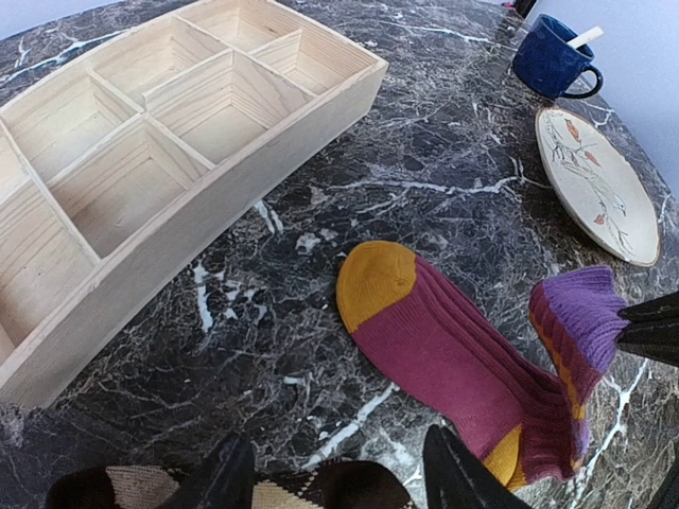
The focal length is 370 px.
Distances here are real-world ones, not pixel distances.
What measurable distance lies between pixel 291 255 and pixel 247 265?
2.7cm

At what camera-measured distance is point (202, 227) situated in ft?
0.601

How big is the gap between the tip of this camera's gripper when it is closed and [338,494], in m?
0.093

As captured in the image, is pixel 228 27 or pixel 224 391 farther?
pixel 228 27

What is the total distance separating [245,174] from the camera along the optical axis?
0.608 ft

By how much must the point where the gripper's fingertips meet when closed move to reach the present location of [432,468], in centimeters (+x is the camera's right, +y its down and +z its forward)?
(2.4, 0.3, -1.0)

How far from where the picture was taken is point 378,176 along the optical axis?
0.843 ft

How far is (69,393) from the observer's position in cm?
15.0

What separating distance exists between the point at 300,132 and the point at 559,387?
9.23 inches

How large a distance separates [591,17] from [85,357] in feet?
2.915

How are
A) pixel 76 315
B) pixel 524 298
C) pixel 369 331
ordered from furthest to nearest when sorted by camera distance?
pixel 524 298
pixel 369 331
pixel 76 315

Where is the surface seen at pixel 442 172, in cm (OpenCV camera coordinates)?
(8.9, -6.6, 27.5)

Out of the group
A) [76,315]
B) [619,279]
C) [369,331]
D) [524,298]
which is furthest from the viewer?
[619,279]

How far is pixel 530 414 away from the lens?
0.193 metres

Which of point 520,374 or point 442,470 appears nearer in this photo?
point 442,470

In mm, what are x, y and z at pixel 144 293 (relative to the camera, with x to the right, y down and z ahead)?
(-97, 19, 173)

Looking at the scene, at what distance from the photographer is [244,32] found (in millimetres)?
289

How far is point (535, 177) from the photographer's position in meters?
0.305

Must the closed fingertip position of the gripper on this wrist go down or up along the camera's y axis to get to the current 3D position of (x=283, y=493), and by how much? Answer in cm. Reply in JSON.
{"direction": "down", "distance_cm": 6.3}

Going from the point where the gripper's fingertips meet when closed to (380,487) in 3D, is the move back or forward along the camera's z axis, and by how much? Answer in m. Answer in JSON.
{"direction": "forward", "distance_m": 0.056}

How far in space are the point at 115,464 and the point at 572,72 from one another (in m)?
0.565

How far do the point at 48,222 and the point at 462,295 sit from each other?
26.0 cm

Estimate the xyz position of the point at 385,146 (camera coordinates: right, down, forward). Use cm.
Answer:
(4.3, -8.5, 27.3)

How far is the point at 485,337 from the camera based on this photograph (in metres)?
0.208

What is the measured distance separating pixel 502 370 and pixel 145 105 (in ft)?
0.882

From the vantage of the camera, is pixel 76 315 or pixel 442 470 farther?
pixel 76 315

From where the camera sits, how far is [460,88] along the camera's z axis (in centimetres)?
34.1
